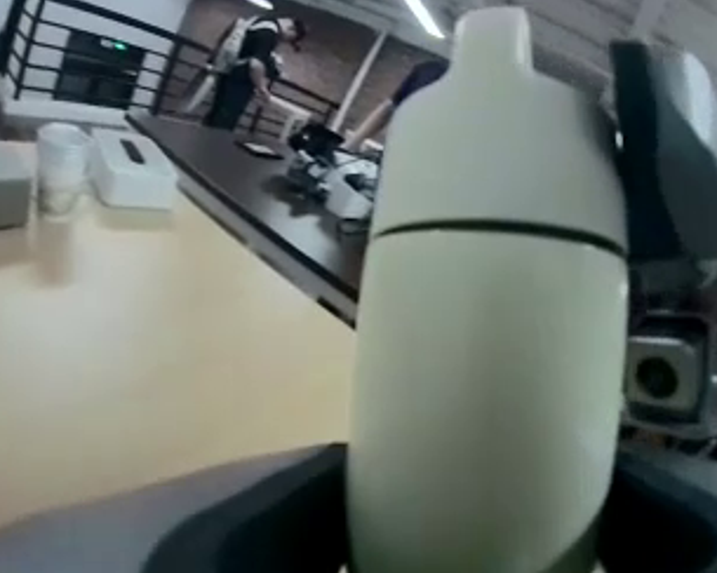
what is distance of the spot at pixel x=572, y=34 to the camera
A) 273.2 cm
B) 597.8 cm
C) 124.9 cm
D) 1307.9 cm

A)

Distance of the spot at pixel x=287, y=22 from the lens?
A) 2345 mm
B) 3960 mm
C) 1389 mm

A)

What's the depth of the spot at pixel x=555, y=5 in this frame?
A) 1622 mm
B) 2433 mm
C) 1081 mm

B)

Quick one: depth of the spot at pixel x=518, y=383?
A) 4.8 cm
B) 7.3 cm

B)

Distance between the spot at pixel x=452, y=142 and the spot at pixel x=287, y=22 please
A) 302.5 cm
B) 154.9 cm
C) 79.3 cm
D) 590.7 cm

A)

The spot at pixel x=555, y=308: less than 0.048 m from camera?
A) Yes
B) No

B)

